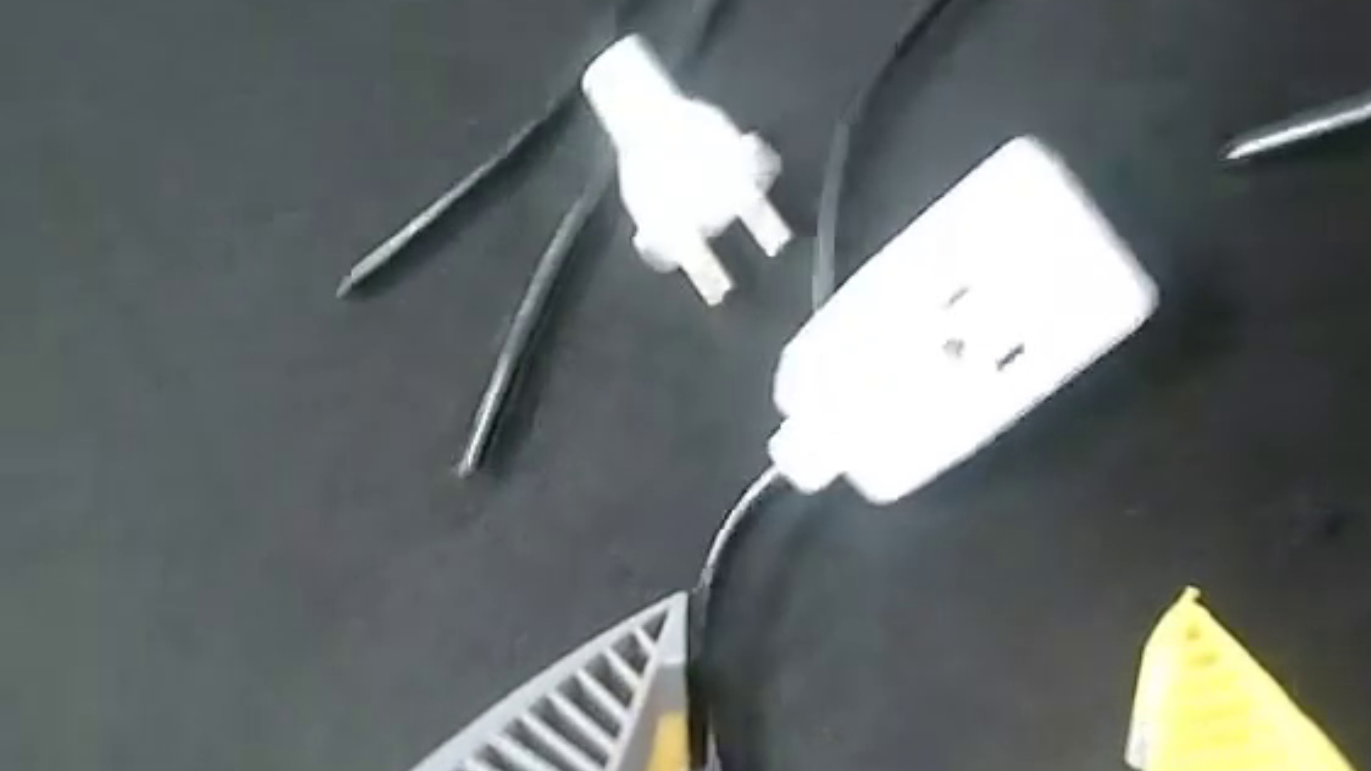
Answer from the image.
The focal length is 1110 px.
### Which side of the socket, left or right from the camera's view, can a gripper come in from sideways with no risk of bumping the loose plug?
right

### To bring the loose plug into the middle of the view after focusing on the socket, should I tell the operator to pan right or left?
left

